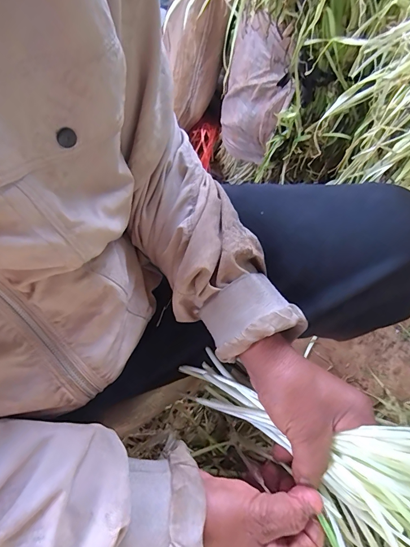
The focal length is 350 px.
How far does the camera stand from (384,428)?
0.952 ft

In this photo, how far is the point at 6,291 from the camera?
0.263m

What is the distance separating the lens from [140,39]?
243mm

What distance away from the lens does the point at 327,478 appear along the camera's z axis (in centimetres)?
31.1

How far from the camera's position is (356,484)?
0.970ft

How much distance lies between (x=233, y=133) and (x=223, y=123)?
4.4 cm

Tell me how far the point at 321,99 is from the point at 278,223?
16.47 inches

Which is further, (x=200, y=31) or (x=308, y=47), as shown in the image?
(x=200, y=31)

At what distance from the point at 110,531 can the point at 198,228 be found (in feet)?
0.785

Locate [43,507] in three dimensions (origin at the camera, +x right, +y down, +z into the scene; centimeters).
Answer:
(-11.4, 16.4, 24.4)

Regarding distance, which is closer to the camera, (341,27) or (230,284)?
(230,284)

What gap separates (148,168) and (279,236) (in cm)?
14.3

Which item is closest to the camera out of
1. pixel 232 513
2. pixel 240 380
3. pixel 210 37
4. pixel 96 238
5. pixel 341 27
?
pixel 96 238

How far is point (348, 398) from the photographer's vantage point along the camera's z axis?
298 mm

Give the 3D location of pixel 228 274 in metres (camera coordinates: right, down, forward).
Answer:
(0.021, 0.001, 0.312)

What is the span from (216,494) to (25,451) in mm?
151

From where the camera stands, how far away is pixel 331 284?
32.8 cm

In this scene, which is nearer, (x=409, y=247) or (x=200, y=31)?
(x=409, y=247)

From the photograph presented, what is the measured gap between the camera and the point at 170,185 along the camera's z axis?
32.9 centimetres

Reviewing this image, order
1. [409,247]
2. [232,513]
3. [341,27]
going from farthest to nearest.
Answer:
[341,27] > [409,247] > [232,513]

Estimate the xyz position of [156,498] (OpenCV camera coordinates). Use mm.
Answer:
(-37, 172, 266)

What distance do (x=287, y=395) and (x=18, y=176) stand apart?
9.99 inches

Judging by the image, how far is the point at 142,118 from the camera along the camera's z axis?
10.90 inches
